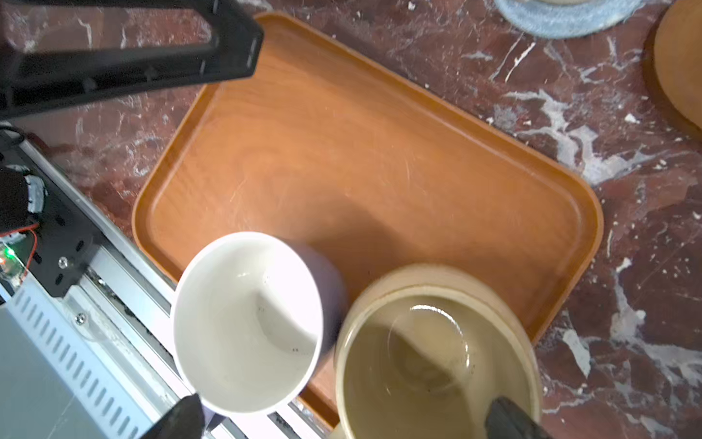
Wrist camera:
### is the tray at pixel (366, 133) closer than 0.55 meters to the camera
Write 1 for yes and 0 for no.
1

### Report the depth value at the lavender mug at pixel (247, 322). Use m.
Approx. 0.231 meters.

### Say the depth of the beige mug at pixel (436, 385). Use m.
Approx. 0.213 meters.

### Depth to the surface at (234, 359), please. Use m.
Approx. 0.198 meters.

### How far into the scene is the surface at (69, 418), counting from the camera (m)?
Approx. 0.280 meters.

### How far from the camera would you say the surface at (554, 317) is (m)?
Approx. 0.218 meters.

### What's the range from the camera to the surface at (359, 106) (m)?
Approx. 0.260 meters.

